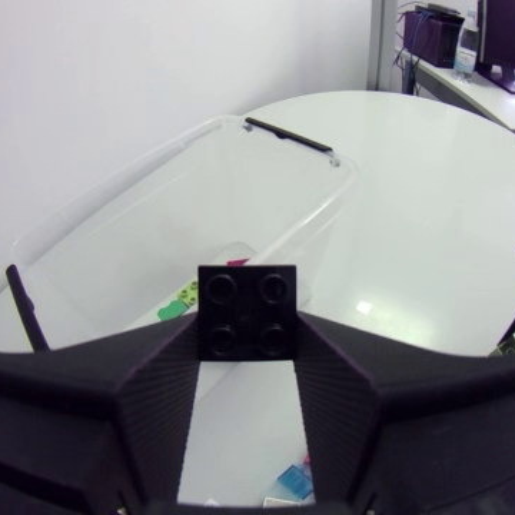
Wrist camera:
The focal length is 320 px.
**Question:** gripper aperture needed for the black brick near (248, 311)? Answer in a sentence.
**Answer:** That'd be about 30 millimeters.

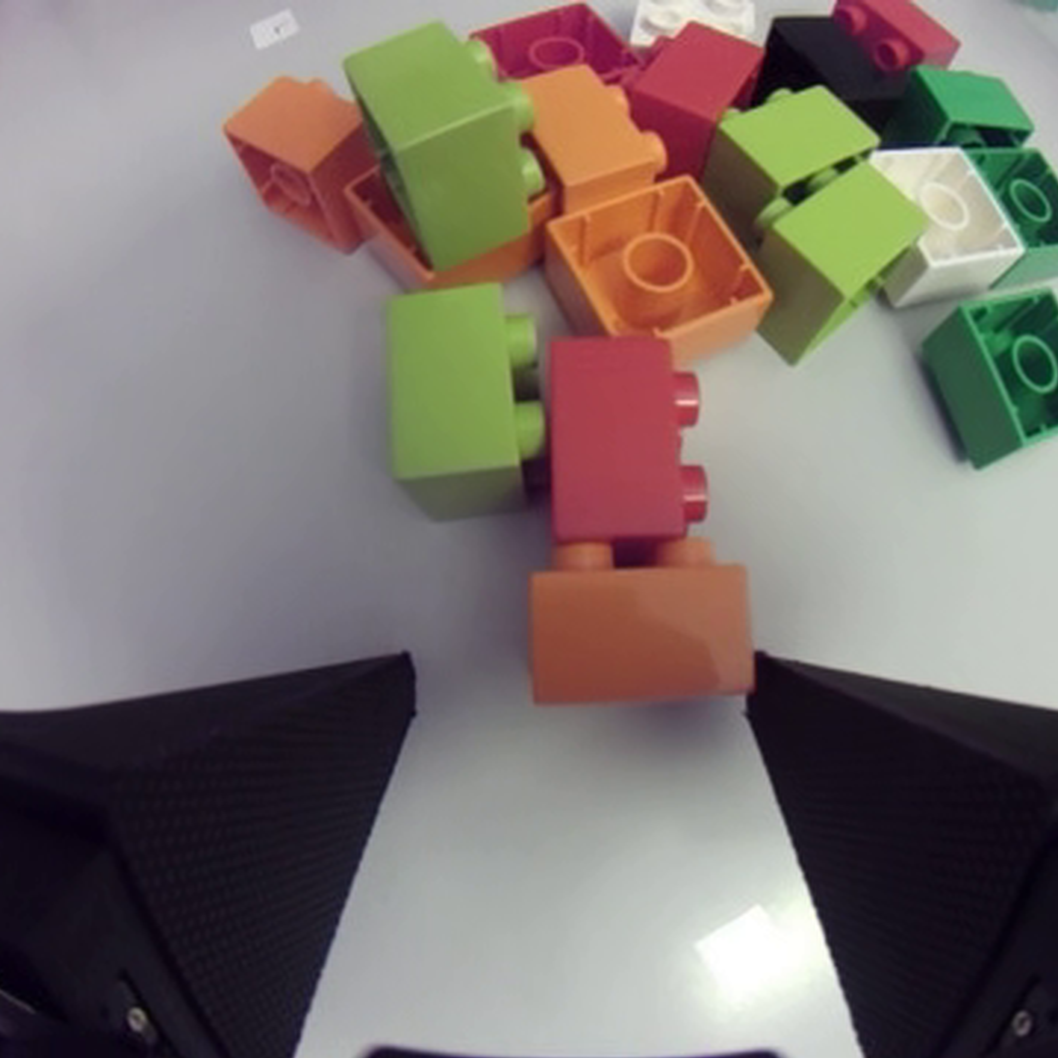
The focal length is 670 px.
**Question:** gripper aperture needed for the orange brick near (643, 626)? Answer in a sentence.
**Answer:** That'd be about 19 millimeters.

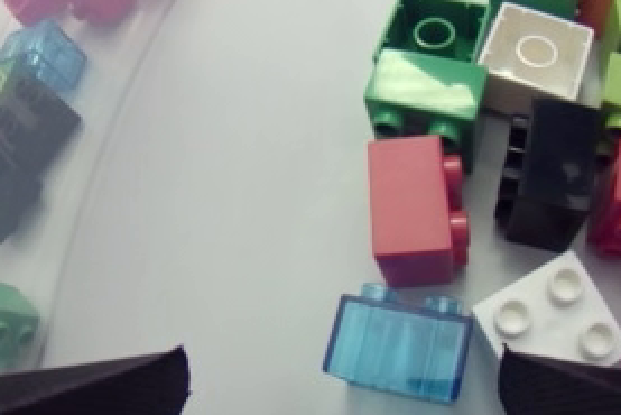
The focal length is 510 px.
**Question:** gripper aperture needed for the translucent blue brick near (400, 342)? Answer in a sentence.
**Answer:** That'd be about 21 millimeters.

